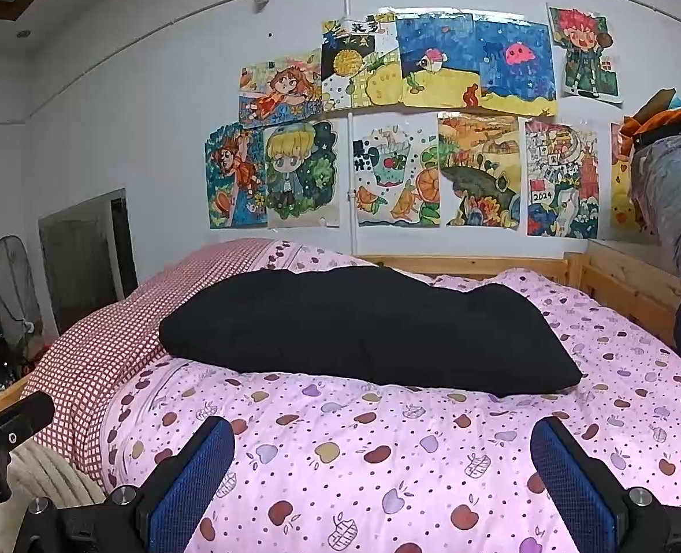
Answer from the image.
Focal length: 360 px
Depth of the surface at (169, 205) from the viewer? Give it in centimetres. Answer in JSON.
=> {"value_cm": 133.0}
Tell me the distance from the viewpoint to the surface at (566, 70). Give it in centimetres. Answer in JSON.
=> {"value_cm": 84.8}
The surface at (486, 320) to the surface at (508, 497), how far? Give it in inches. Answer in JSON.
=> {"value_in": 10.0}
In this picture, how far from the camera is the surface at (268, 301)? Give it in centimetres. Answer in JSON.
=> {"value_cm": 48.4}
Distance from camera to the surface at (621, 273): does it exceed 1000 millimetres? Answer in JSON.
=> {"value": false}
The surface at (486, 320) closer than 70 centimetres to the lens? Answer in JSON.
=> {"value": true}
